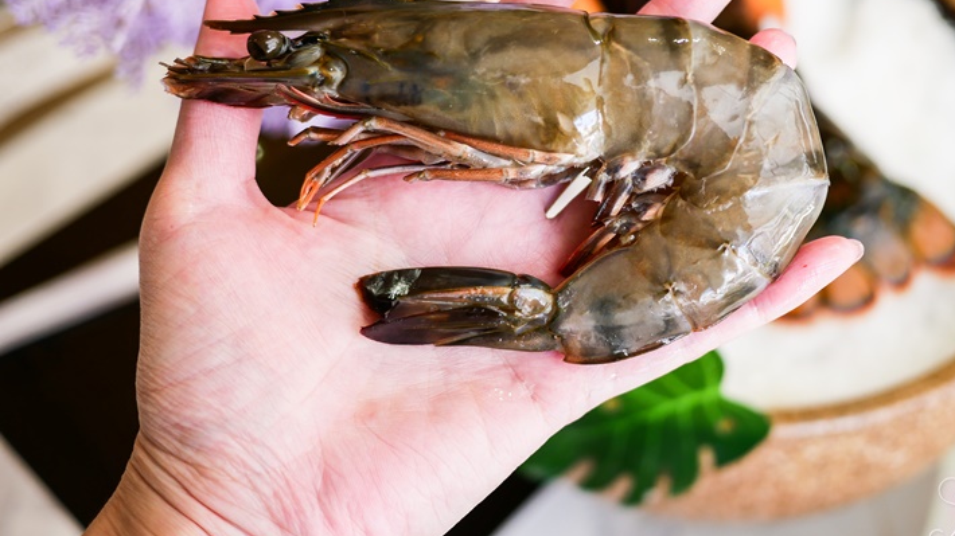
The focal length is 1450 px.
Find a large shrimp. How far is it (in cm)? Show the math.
Location: (548, 122)
Edge pixels: (176, 63), (806, 225)
Apparent size = √((806 - 176)² + (225 - 63)²) = 650 px
True size ≈ 15.6 cm
Depth = focal length · true size / apparent size = 1450 · 15.6 / 650 = 34.8 cm
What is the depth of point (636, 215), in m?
0.364
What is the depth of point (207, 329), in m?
0.326
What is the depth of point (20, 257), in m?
0.448
